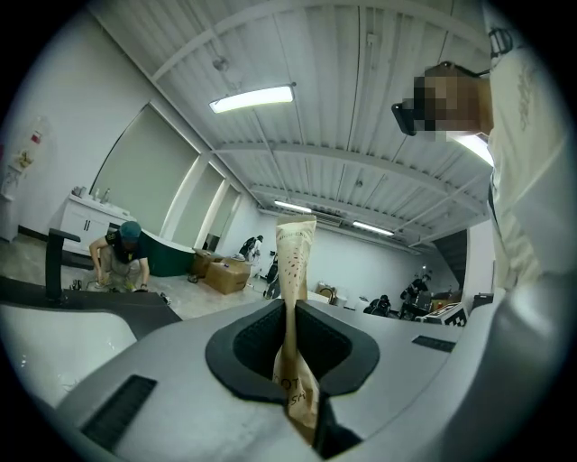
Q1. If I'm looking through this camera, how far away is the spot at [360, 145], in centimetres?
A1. 172.2

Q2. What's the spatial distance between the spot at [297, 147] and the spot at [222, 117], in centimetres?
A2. 151.3

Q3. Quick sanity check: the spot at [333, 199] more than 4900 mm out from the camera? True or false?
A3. false

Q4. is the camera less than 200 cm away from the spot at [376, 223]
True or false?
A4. false

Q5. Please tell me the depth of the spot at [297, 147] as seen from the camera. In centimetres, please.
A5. 213.5

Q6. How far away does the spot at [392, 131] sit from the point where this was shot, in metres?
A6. 1.263

